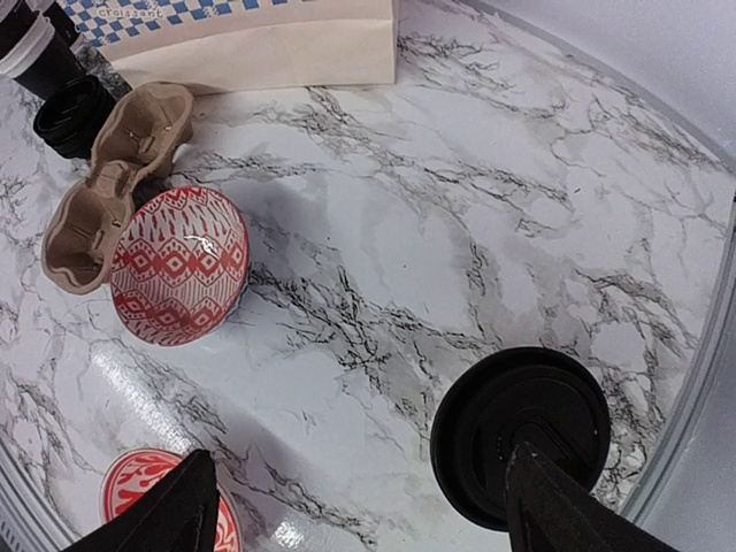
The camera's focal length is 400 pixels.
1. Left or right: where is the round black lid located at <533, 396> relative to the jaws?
Right.
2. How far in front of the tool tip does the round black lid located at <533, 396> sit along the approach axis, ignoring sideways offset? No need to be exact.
5 centimeters.
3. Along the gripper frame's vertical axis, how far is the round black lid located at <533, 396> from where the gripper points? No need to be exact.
3 centimeters down.
